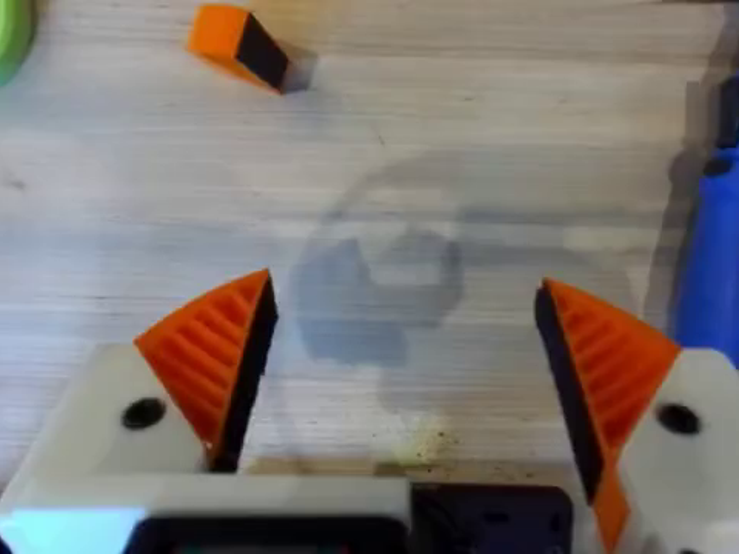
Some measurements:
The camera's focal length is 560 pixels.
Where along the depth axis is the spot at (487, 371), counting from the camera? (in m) ~0.327m
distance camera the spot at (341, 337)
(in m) ~0.328m
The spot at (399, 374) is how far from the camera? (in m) ~0.330m
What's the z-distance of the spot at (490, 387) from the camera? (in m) ~0.329m
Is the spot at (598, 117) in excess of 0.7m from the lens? no
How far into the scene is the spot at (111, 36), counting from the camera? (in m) ~0.308m
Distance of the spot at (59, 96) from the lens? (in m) ~0.314m
